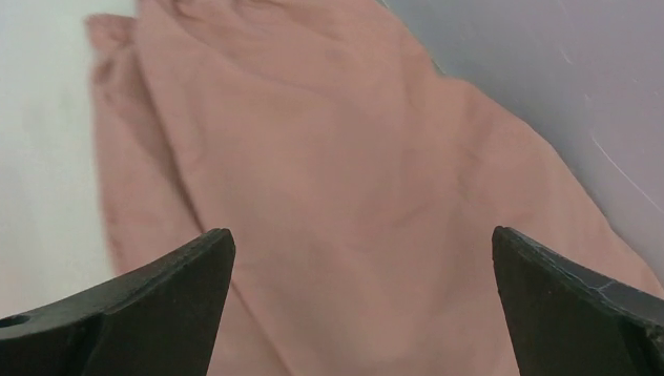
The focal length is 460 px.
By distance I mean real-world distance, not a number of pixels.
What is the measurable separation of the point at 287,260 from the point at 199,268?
0.531 ft

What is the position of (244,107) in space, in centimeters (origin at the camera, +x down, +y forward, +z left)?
(-5.3, 30.3, 5.7)

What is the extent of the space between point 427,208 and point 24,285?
253 mm

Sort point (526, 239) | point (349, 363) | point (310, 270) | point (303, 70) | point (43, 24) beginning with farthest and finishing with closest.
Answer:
point (43, 24) → point (303, 70) → point (310, 270) → point (349, 363) → point (526, 239)

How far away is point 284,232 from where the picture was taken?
0.287m

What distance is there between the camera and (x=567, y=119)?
35.8 centimetres

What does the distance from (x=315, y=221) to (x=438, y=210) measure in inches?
3.71

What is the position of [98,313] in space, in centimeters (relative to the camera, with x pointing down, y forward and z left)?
(2.2, 8.3, 4.1)

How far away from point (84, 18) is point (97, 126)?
0.119 metres

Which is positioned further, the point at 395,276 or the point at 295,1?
the point at 295,1

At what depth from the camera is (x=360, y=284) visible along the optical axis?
285 millimetres

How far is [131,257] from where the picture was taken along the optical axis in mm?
273

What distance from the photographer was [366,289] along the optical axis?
284 mm

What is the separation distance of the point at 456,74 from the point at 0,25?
1.243 ft

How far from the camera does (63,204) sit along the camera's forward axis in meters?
0.295

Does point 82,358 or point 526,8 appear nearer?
point 82,358

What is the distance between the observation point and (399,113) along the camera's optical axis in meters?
0.335

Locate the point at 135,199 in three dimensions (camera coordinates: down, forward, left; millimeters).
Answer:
(7, 277, 116)

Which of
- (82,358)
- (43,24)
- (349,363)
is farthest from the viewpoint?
(43,24)

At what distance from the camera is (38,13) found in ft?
1.173

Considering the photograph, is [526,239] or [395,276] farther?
[395,276]

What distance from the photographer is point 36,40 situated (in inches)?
13.63

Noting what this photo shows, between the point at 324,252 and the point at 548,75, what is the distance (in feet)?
0.768
